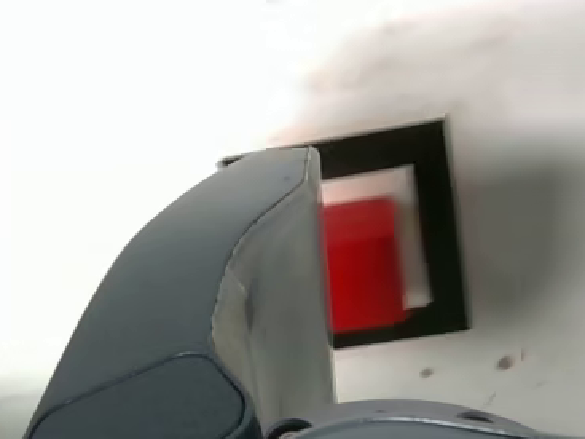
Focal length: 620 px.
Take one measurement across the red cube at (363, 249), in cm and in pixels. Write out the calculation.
Real size ≈ 5.5 cm
Opposite edges: (359, 200), (370, 328)
Apparent size = sqrt((370 - 359)^2 + (328 - 200)^2) = 128 px
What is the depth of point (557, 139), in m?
0.26
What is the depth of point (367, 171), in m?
0.27
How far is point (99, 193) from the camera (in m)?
0.28
